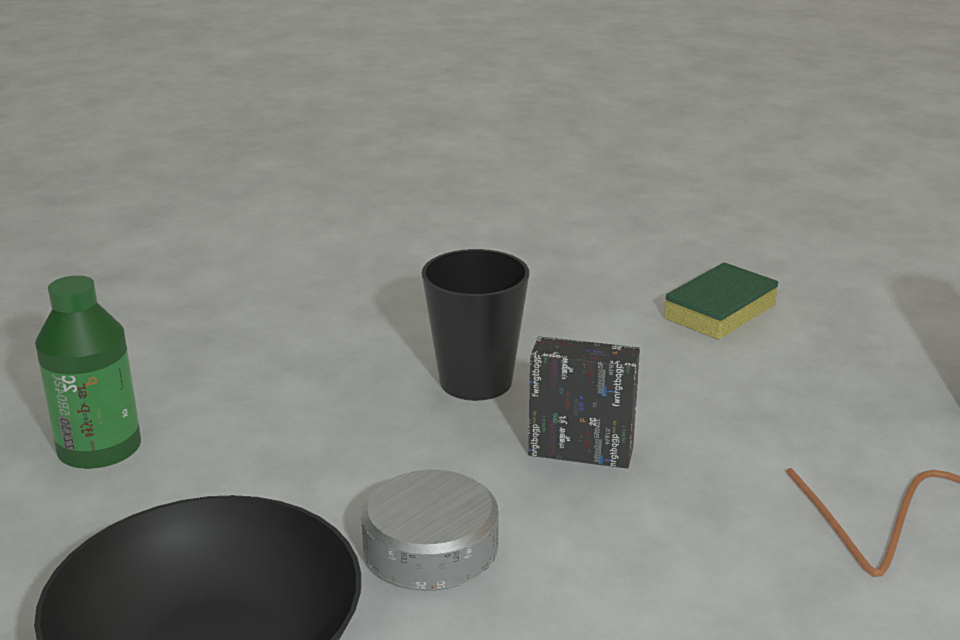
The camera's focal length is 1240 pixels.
Distance of the bottle @ (86,378) from the lens? Measure in centimeters. Return JSON. -> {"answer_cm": 83.2}
Distance of the sponge @ (720,300) from the lens? Measure in centimeters. Return JSON. -> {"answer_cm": 103.6}
Distance of the can @ (430,529) from the lens? Measure in centimeters. Return JSON. -> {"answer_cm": 74.7}
Distance of the cup @ (475,320) from the lens? Measure in centimeters. Return JSON. -> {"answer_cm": 90.0}
Distance of the surface at (622,379) from the lens? Measure in centimeters. Return JSON. -> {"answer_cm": 83.0}
Distance of the surface at (547,358) from the lens? Measure in centimeters. Return JSON. -> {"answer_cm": 83.6}
Find which of the surface at (945,298) and the surface at (861,464) lies farther from the camera. Return JSON. -> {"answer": "surface at (945,298)"}
Tell me the distance between the cup @ (475,320) and the sponge @ (720,300). Measure in centimeters. Return JSON. -> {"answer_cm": 24.6}
